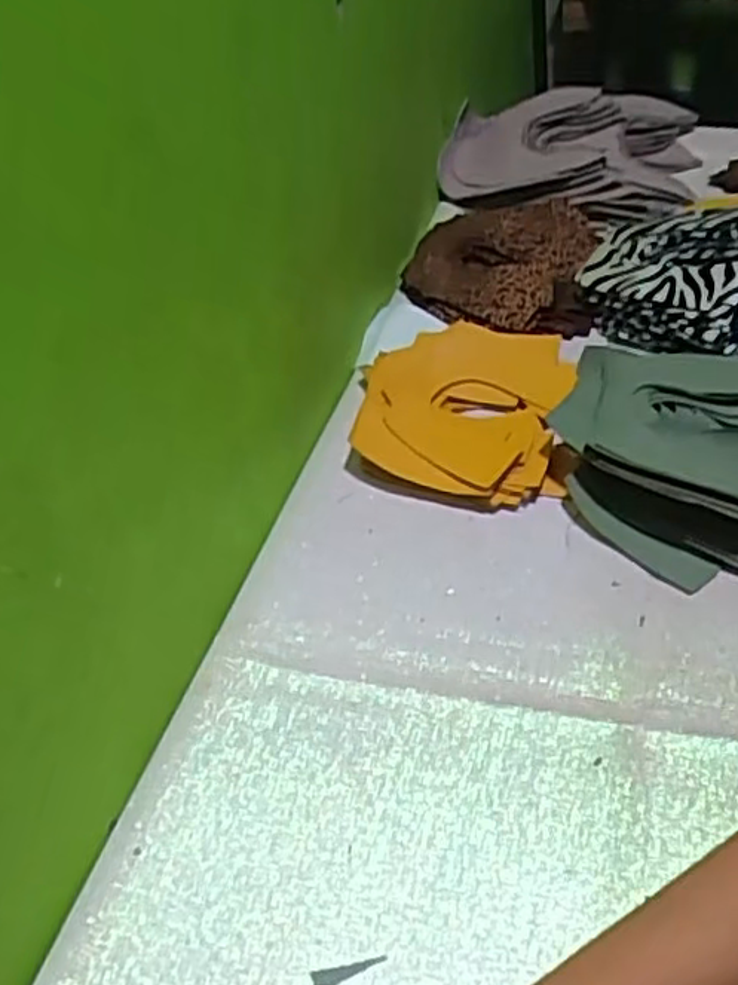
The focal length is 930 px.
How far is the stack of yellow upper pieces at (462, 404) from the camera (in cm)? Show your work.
Opposite edges: (364, 380), (576, 380)
True span ≈ 16.9 cm
Span in the image = 576 − 364 = 212 px
Distance from the camera = focal length × true span / span in the image = 930 × 16.9 / 212 = 74.1 cm
